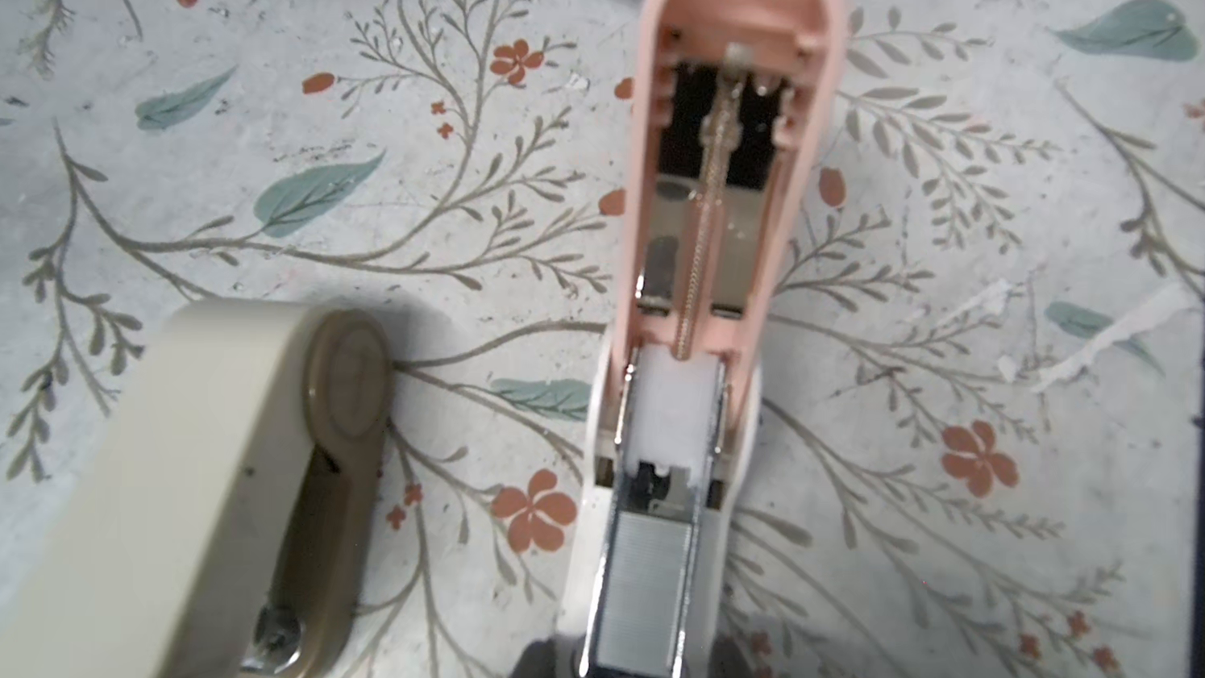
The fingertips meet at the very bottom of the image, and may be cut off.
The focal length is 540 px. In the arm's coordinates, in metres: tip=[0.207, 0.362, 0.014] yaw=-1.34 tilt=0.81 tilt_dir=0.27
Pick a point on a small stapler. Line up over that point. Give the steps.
Small stapler: at (187, 596)
Spot straight below the gripper: (627, 673)
Gap right in the picture: about -0.054 m
Gap up in the picture: about 0.014 m
Picture right, in the arm's axes = (cos(yaw), sin(yaw)) = (cos(-1.34), sin(-1.34)) = (0.229, -0.973)
Picture up, in the arm's axes = (-sin(yaw), cos(yaw)) = (0.973, 0.229)
Move = gap right * picture right + gap up * picture up = -0.054 * (0.229, -0.973) + 0.014 * (0.973, 0.229) = (0.001, 0.056) m
Target = tip + move = (0.207, 0.362) + (0.001, 0.056) = (0.208, 0.418) m
Distance to move = sqrt(0.001^2 + 0.056^2) = 0.056 m
Lined up already (within 0.02 m)? 0.056 >= 0.02, so no
